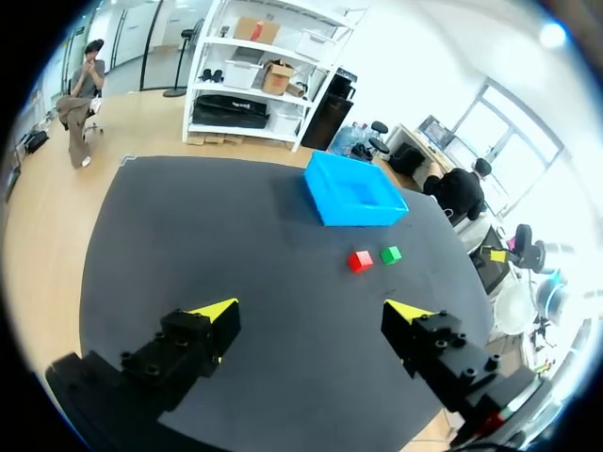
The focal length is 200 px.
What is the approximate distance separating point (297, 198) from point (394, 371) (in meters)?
0.391

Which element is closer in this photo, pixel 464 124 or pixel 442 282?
pixel 442 282

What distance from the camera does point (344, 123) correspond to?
2096 mm

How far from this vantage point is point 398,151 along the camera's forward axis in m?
2.693

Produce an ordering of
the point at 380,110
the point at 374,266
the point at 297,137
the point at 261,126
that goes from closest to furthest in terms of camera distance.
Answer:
the point at 374,266, the point at 261,126, the point at 297,137, the point at 380,110

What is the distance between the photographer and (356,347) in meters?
0.266

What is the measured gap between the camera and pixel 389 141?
2575 mm

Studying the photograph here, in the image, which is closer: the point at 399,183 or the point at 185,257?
the point at 185,257

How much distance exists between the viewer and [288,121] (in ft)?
5.415

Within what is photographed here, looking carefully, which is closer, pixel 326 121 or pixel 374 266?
pixel 374 266

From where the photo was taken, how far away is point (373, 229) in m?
0.460

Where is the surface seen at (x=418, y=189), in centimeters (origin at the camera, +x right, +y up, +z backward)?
(172.4, 64.9, -278.3)

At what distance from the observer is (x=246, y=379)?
0.586ft

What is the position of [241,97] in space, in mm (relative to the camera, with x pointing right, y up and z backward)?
(-683, 1320, -1559)

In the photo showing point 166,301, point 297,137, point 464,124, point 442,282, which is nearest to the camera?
point 166,301

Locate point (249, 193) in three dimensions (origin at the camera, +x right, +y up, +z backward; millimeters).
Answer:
(-118, 71, -366)

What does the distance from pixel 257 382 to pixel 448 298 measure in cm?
52.2

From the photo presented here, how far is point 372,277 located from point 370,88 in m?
2.355

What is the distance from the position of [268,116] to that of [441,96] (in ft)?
8.586

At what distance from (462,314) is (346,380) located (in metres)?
0.445

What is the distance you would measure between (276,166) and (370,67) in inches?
84.95

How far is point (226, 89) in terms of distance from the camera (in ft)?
3.723

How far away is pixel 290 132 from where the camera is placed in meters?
1.774
